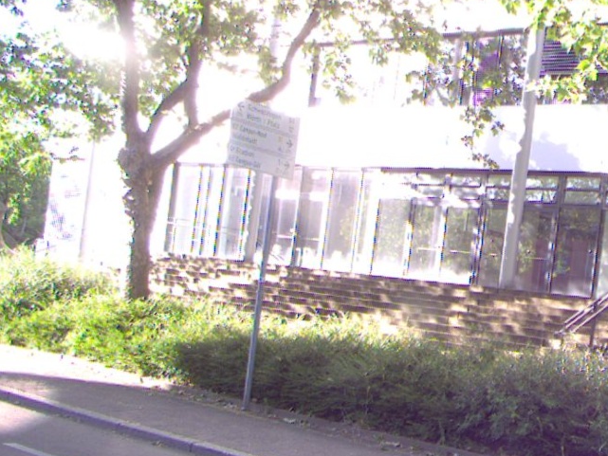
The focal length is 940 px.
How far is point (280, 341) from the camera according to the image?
1228 centimetres

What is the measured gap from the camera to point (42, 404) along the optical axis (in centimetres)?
1135

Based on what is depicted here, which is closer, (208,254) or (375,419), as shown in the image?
(375,419)

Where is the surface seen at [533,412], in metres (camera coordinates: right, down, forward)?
(2.22, 1.74, 8.90)

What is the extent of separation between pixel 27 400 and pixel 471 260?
52.7ft

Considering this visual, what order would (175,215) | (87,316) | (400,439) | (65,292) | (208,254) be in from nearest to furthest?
(400,439), (87,316), (65,292), (208,254), (175,215)

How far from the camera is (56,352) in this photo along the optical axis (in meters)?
15.0

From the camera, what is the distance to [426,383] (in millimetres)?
10487

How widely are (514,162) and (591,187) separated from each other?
9.27 metres

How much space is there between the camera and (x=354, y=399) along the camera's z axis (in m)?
10.8

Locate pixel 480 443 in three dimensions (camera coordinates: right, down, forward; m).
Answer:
(1.84, 2.19, 9.71)

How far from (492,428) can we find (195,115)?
8.85 metres

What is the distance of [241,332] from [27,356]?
12.4 feet

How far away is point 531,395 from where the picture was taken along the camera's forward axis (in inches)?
365

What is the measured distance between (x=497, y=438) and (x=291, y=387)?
3.01m

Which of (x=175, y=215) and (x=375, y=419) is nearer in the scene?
(x=375, y=419)

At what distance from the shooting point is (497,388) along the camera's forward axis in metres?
9.47

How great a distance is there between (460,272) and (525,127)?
11.1 metres

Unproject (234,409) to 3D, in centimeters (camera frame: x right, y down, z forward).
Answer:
(-82, 214, 1181)

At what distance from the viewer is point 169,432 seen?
1001 centimetres

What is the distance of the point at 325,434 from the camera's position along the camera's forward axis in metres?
10.5

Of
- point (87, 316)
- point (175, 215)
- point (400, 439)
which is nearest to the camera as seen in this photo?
point (400, 439)

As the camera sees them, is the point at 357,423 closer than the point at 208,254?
Yes
